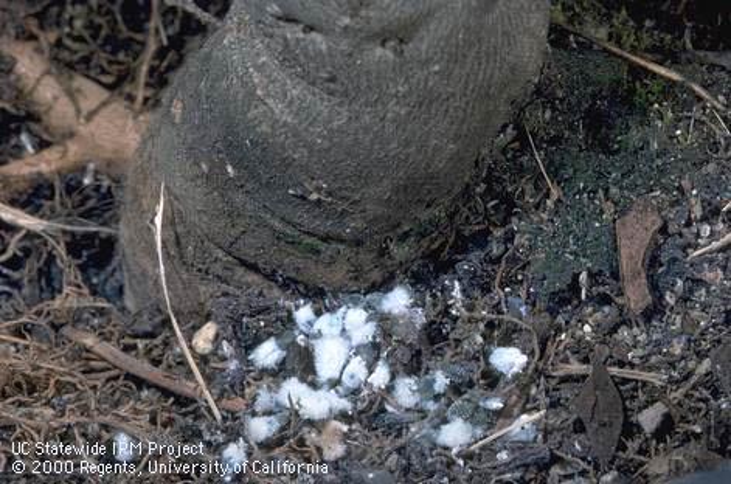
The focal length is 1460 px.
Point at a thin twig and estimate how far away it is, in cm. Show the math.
Location: (168, 303)
Endpoints: (162, 185), (218, 421)
Size in pixels = sqrt((218 - 162)**2 + (421 - 185)**2) = 243 px
Real size ~ 6.4 cm
Distance from the camera = focal length * real size / size in pixels = 1460 * 6.4 / 243 = 38.5 cm
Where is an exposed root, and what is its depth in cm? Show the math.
Location: (143, 368)
Endpoints: (61, 331), (242, 410)
Size in pixels = sqrt((242 - 61)**2 + (410 - 331)**2) = 197 px
Real size ~ 5.3 cm
Distance from the camera = focal length * real size / size in pixels = 1460 * 5.3 / 197 = 39.3 cm
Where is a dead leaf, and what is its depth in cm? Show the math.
Location: (601, 410)
Endpoints: (598, 348), (604, 466)
Size in pixels = sqrt((604 - 598)**2 + (466 - 348)**2) = 118 px
Real size ~ 2.9 cm
Distance from the camera = focal length * real size / size in pixels = 1460 * 2.9 / 118 = 35.9 cm
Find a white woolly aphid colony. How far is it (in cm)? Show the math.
Location: (367, 373)
Endpoints: (252, 363), (519, 373)
Size in pixels = sqrt((519 - 252)**2 + (373 - 363)**2) = 267 px
Real size ~ 6.9 cm
Distance from the camera = focal length * real size / size in pixels = 1460 * 6.9 / 267 = 37.7 cm
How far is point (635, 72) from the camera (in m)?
0.392
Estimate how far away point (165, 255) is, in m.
0.392
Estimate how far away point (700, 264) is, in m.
0.368
